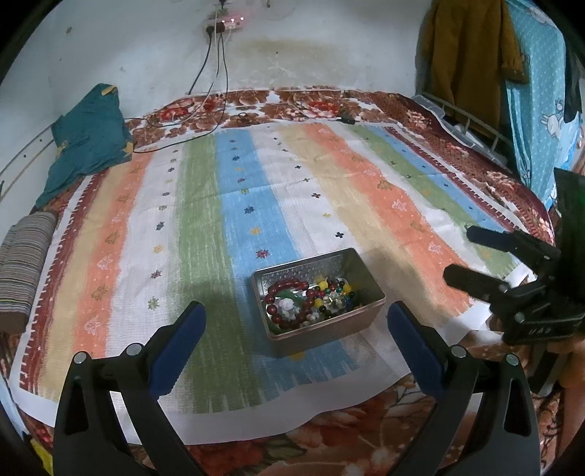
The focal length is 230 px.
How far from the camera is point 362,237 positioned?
0.40 meters

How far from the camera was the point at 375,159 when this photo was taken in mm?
626

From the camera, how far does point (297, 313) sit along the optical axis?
0.937ft

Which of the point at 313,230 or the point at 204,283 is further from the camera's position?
the point at 313,230

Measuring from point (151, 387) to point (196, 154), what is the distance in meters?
0.66

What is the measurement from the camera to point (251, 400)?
0.20 meters

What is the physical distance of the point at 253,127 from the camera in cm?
73.3

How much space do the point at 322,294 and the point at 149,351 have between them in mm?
271

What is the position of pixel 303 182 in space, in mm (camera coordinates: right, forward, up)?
(15, 498, 133)

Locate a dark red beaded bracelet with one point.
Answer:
(288,302)

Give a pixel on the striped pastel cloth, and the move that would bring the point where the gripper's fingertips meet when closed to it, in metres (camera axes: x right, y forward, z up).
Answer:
(233,205), offset (-0.127, 0.310, 0.108)

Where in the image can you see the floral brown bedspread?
[365, 439]

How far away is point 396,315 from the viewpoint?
0.10 meters

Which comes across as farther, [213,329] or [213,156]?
[213,156]

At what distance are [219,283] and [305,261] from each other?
0.13m

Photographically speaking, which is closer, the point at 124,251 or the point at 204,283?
the point at 204,283

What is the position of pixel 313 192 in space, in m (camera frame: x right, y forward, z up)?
(0.037, 0.477, 0.107)

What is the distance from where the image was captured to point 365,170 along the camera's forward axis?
0.56m

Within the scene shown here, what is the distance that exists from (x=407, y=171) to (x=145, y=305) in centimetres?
72.8

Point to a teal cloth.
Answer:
[87, 139]

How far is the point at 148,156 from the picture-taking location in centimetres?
58.3

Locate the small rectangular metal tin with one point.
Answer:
(331, 322)
